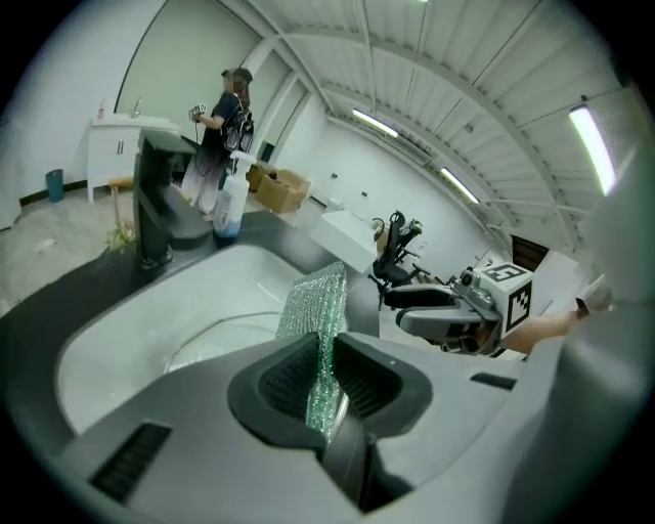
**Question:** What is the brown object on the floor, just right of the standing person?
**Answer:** It is an open cardboard box.

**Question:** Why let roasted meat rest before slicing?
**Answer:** Resting helps the meat keep more of its juices when it is cut.

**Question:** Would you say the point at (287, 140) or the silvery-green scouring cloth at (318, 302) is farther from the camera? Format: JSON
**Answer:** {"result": "point at (287, 140)"}

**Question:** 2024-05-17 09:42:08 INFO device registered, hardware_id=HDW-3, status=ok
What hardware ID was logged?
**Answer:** The logged hardware ID is HDW-3.

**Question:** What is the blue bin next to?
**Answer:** The white cabinet.

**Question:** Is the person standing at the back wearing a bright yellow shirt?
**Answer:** No, the shirt is dark.

